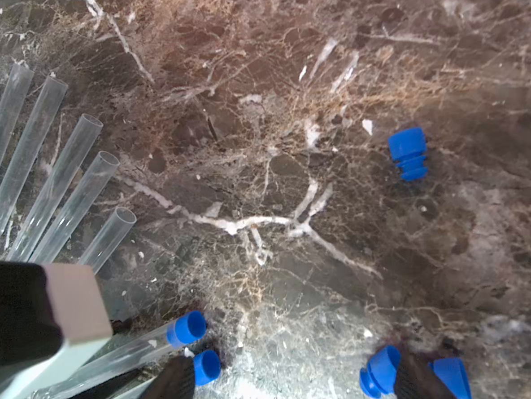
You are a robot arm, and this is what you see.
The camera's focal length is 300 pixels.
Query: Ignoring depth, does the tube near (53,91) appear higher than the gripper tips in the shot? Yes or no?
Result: yes
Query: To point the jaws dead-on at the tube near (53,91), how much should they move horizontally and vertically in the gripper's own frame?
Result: 8.3 in left / 1.8 in up
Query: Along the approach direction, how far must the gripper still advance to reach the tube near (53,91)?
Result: ~8.4 in
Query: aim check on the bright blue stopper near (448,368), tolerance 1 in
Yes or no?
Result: no
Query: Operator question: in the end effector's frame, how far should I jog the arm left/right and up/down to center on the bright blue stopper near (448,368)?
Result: 2.5 in right / 0.9 in down
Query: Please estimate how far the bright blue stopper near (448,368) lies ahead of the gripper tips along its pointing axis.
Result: ~0.7 in
